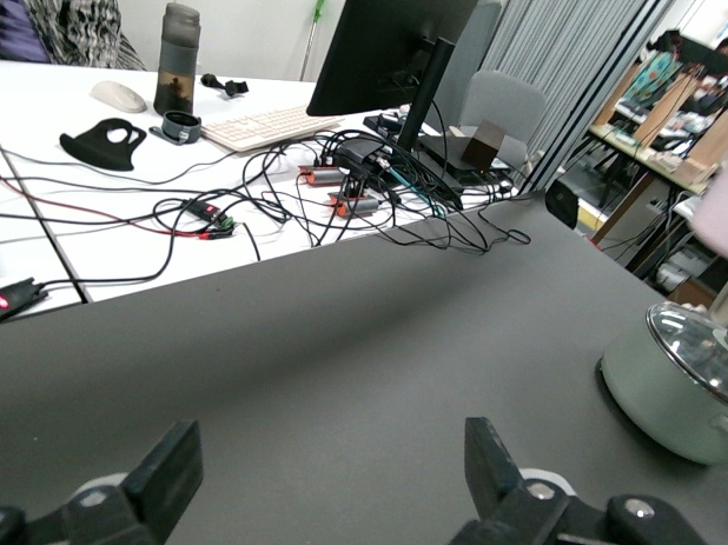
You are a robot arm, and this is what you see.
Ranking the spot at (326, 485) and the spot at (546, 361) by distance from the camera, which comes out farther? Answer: The spot at (546, 361)
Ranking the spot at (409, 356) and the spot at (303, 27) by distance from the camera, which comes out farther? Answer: The spot at (303, 27)
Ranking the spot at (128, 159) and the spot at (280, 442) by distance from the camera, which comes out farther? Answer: The spot at (128, 159)
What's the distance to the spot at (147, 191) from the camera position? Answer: 762 millimetres
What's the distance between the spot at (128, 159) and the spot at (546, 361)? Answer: 810 millimetres
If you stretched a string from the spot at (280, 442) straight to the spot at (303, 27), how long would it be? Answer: 2424 millimetres
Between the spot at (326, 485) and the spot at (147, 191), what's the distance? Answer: 560 millimetres
